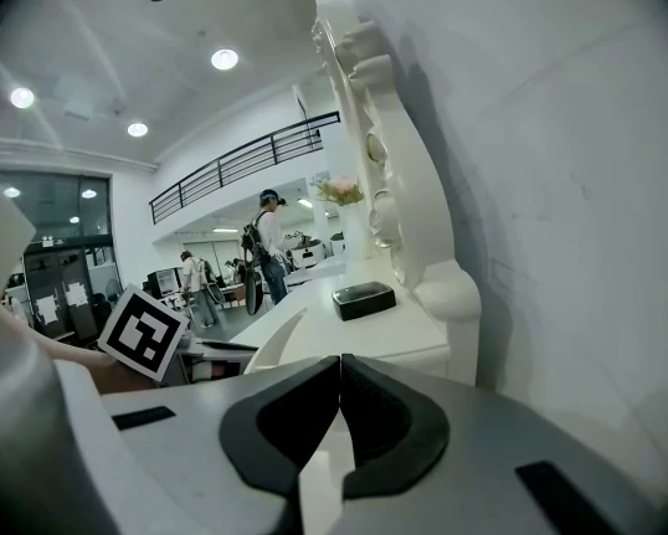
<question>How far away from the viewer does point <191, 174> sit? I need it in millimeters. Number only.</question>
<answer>3804</answer>
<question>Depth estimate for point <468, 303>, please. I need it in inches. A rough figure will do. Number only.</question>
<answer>4</answer>
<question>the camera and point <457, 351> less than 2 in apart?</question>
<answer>no</answer>
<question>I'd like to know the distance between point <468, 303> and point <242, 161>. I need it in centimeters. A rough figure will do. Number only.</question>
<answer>464</answer>
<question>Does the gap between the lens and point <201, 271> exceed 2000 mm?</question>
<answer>yes</answer>
